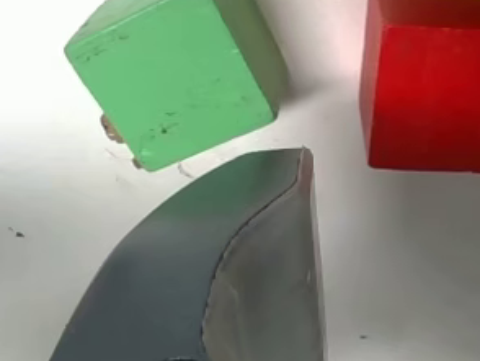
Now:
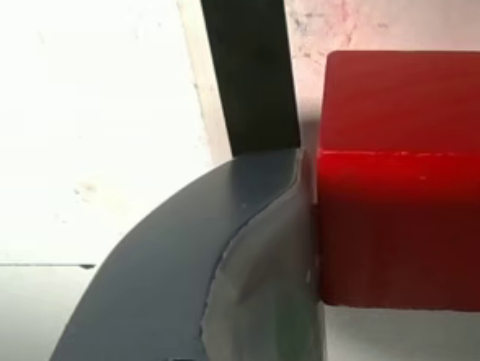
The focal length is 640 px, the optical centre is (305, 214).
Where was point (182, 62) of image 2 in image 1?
out of view
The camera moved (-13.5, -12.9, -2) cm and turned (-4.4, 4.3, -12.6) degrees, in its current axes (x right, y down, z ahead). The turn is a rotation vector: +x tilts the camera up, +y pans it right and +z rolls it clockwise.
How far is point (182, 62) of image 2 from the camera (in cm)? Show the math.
Same point in image 1: out of view, so can't triangulate
Estimated depth ≈ 14.8 cm
